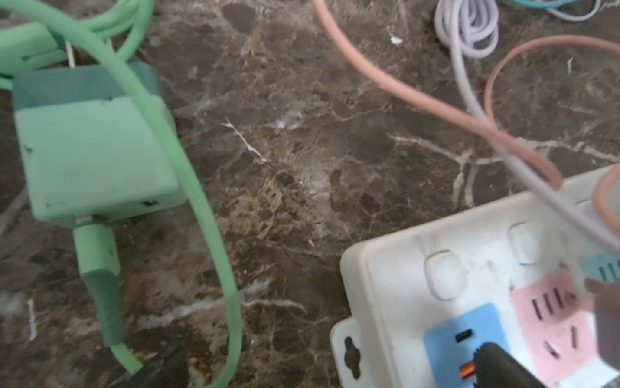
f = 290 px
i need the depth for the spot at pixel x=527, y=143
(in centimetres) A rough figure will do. roughly 17cm
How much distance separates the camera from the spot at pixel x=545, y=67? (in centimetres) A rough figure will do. roughly 19cm
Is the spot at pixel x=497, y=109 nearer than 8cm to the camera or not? no
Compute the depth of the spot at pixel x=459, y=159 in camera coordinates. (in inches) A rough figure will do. roughly 6in
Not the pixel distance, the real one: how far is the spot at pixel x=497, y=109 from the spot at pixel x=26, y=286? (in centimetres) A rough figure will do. roughly 23cm
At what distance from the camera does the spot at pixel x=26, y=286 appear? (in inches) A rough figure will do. roughly 4in
